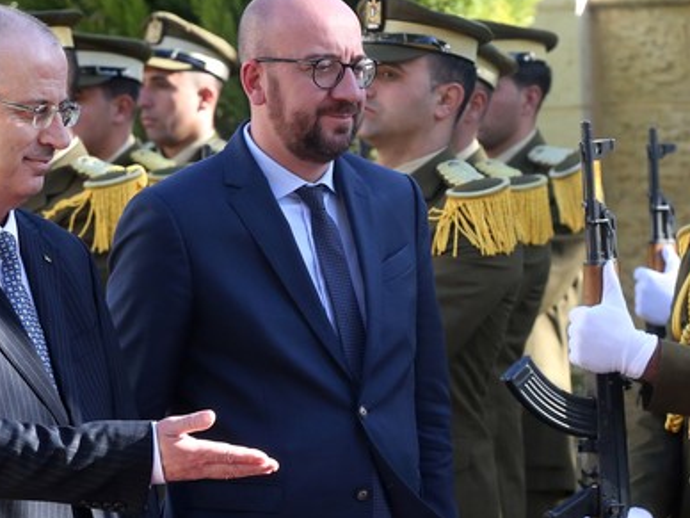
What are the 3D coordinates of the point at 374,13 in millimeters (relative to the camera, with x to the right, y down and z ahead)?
(79, -664, 13075)

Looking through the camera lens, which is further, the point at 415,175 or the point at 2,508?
the point at 415,175

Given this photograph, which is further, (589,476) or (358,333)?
(589,476)

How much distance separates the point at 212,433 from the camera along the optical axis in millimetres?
8821

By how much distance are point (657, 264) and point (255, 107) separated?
464cm

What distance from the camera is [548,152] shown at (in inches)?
615

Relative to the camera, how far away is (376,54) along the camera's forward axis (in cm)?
1285

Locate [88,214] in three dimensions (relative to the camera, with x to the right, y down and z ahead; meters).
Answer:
(-0.77, -0.13, 14.47)

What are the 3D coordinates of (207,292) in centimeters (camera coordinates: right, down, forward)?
(-25, 6, 890)

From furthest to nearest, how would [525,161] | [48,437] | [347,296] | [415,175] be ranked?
1. [525,161]
2. [415,175]
3. [347,296]
4. [48,437]

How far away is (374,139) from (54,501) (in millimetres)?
5264

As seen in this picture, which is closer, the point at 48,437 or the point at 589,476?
the point at 48,437

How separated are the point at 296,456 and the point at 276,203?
552 millimetres

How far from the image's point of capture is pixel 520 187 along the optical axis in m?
12.9

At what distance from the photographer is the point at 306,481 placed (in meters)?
8.76

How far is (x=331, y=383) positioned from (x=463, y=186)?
3685mm

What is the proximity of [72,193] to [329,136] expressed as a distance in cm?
606

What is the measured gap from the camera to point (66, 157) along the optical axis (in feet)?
49.7

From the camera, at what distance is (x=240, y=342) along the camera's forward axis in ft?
29.1

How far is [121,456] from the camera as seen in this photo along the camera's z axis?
7741 mm

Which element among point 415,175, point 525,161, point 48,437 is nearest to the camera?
point 48,437

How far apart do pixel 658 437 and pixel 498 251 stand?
1218 mm

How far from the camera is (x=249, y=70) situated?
9.15 meters
